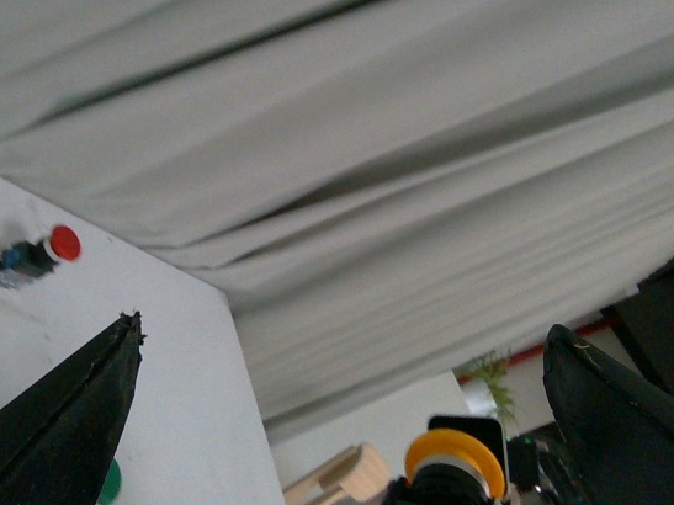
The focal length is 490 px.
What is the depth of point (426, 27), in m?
0.47
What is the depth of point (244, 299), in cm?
104.9
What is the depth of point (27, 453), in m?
0.06
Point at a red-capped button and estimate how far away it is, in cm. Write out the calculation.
Location: (65, 243)
Edges: (65, 226), (65, 259)
Apparent span = 259 - 226 = 33 px
Physical span: about 3.3 cm
Distance = focal length * physical span / apparent span = 490 * 3.3 / 33 = 49.0 cm
